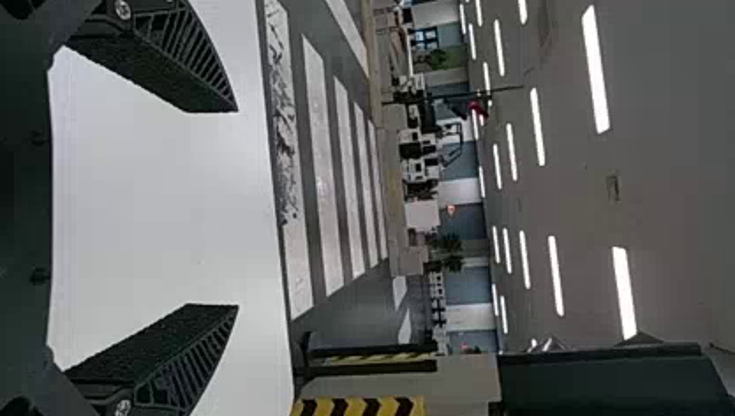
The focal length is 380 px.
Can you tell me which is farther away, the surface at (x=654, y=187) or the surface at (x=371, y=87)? the surface at (x=371, y=87)
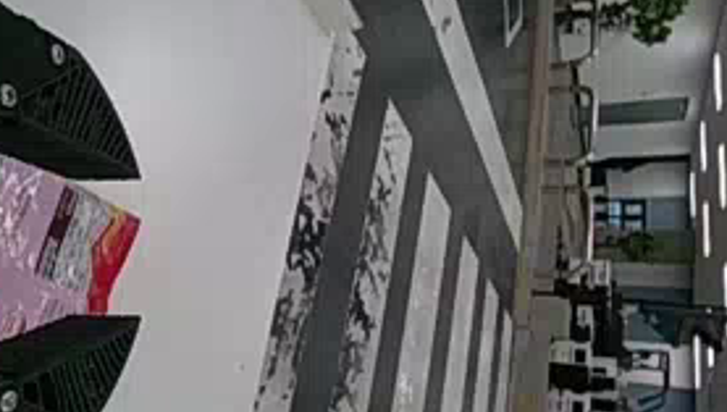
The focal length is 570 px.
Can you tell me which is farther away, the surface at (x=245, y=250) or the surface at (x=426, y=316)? the surface at (x=426, y=316)
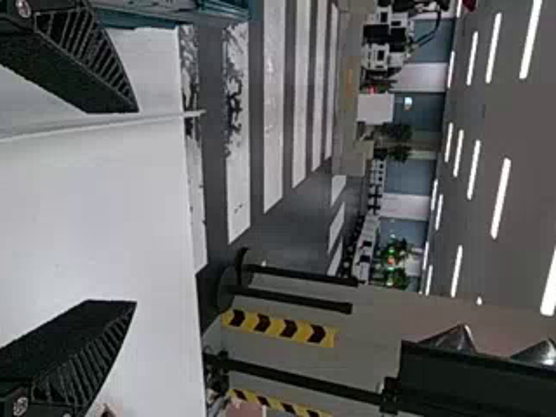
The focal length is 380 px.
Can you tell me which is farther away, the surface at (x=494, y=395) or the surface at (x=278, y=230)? the surface at (x=278, y=230)
